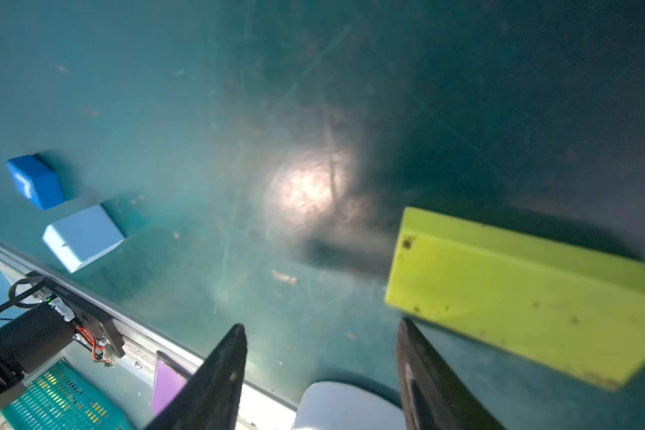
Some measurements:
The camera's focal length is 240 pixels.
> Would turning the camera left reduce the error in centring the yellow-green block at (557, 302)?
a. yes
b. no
b
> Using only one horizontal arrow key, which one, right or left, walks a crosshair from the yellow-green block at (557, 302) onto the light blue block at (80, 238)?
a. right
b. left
b
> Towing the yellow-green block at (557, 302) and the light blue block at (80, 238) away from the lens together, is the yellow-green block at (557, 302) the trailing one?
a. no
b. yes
b
